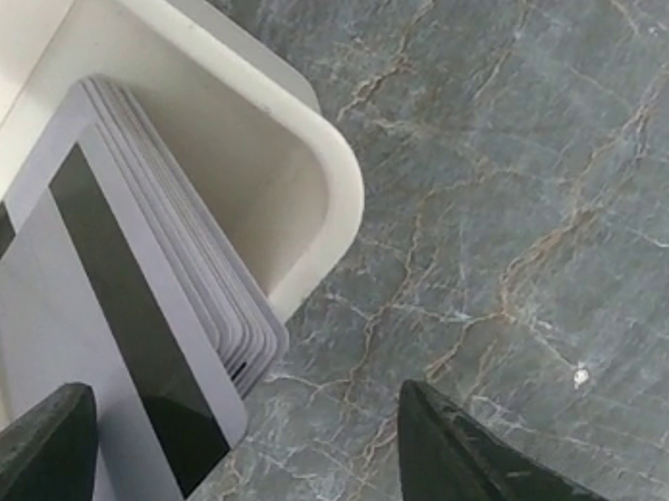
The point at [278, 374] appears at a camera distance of 21.0 cm.
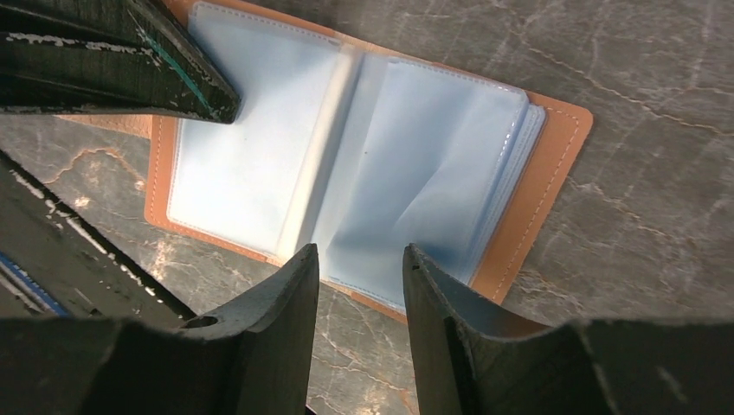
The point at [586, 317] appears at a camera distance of 14.1 cm.
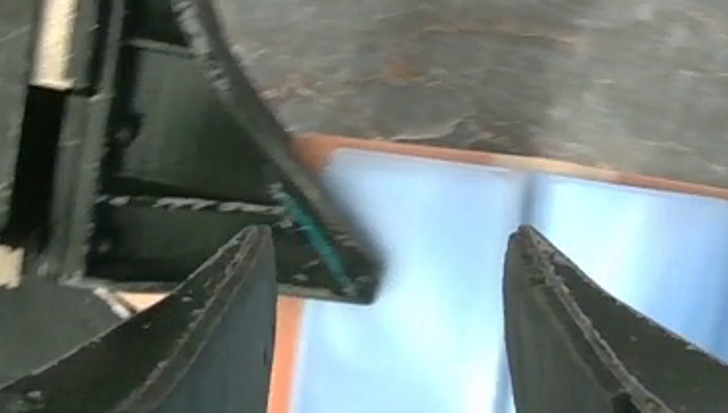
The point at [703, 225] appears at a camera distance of 22.3 cm.
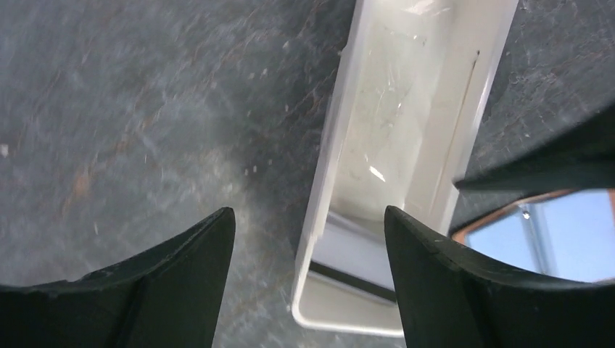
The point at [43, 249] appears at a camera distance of 24.8 cm.
